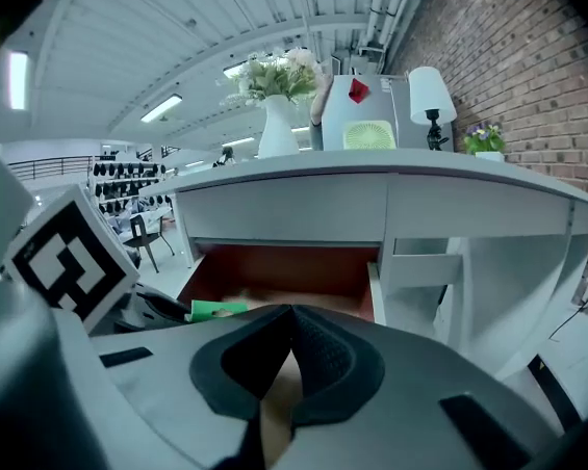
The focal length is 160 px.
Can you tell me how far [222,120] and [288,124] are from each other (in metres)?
4.83

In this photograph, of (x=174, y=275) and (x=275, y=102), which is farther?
(x=174, y=275)

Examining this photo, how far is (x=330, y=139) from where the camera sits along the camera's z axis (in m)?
0.96

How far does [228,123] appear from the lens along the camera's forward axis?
3790 millimetres

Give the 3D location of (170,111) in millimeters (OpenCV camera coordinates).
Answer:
(-2893, -2857, 2472)

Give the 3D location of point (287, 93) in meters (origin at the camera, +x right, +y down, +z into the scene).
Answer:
(-0.014, -0.344, 0.300)

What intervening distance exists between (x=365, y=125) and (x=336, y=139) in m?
0.72

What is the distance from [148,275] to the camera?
1.46 metres

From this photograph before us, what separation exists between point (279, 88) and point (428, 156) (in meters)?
0.36

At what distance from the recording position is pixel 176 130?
3.60 metres

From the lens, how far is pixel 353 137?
0.35 meters

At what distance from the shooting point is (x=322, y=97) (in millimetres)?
854

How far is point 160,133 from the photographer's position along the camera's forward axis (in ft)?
11.36

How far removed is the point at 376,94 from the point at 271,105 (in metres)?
1.02

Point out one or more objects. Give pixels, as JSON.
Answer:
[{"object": "carton", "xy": [215, 308]}]

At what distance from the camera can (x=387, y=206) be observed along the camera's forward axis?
174mm

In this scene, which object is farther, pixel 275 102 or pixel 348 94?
pixel 348 94
